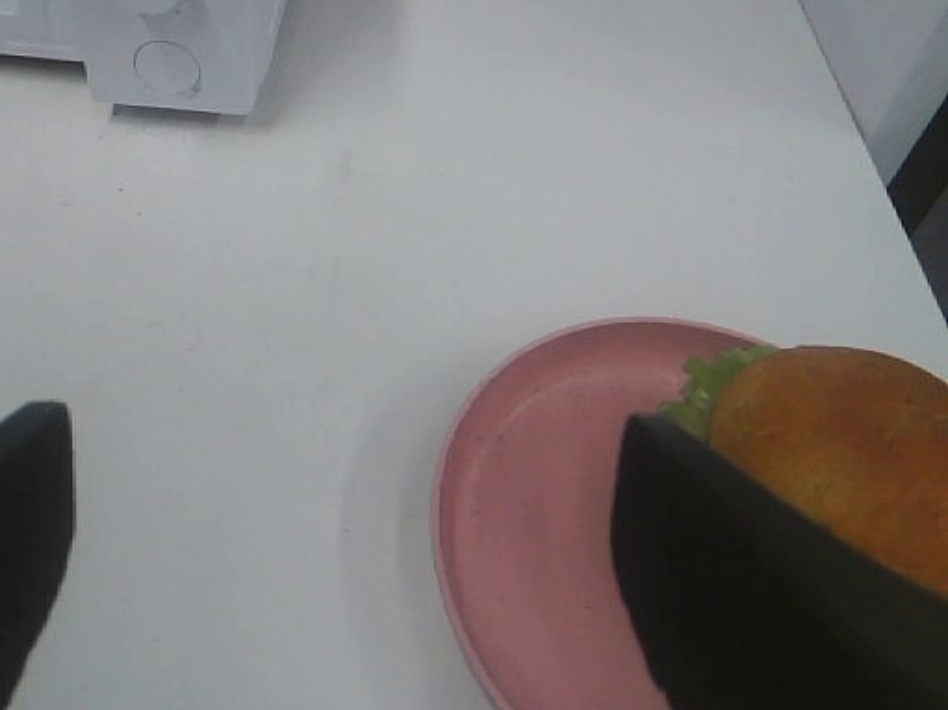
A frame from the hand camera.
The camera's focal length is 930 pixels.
Prompt: How would you describe where the pink plate at (542,507) is, relative to the fingers, on all three gripper axes? [cm]
Response: The pink plate at (542,507) is 7.9 centimeters right, 16.5 centimeters down and 20.7 centimeters forward.

Prompt: side-to-side offset of the burger at (846,451) from fingertips
[cm]
Response: Estimate: 15.4 centimeters right.

Prompt: How far must the jaws travel forward to reach the level of the burger at (846,451)? [cm]
Response: It's 14.1 centimeters.

